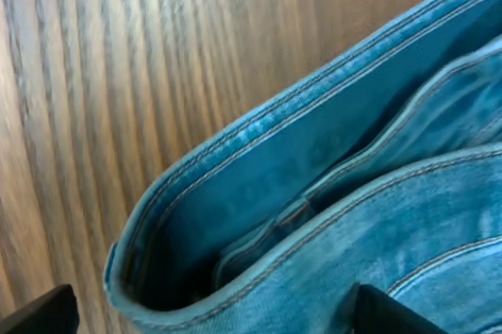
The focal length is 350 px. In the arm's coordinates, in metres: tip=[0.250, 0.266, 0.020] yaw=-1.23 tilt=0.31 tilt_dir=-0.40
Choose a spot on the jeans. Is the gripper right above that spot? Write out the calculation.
Jeans: at (233, 232)
Where the gripper would land: (202, 265)
Gap right in the picture: about 0.011 m
Gap up in the picture: about 0.012 m
Picture right, in the arm's axes = (cos(yaw), sin(yaw)) = (cos(-1.23), sin(-1.23)) = (0.334, -0.942)
Picture up, in the arm's axes = (-sin(yaw), cos(yaw)) = (0.942, 0.334)
Move = gap right * picture right + gap up * picture up = 0.011 * (0.334, -0.942) + 0.012 * (0.942, 0.334) = (0.015, -0.006) m
New position = tip + move = (0.250, 0.266) + (0.015, -0.006) = (0.265, 0.260) m
Length of the move = sqrt(0.015^2 + (-0.006)^2) = 0.016 m
Lined up (within 0.02 m)? 0.016 < 0.02, so yes
